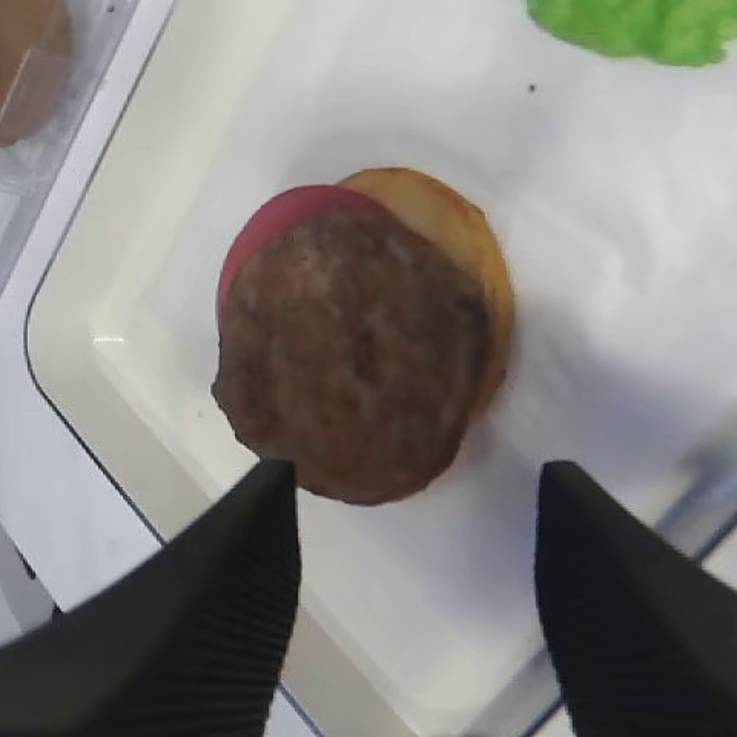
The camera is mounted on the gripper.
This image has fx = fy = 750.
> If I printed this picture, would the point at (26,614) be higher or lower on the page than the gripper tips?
Lower.
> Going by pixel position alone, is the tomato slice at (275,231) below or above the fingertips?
Above.
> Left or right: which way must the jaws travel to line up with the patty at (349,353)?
Left.
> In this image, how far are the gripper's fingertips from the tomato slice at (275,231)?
142 mm.
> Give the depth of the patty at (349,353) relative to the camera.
216 mm.
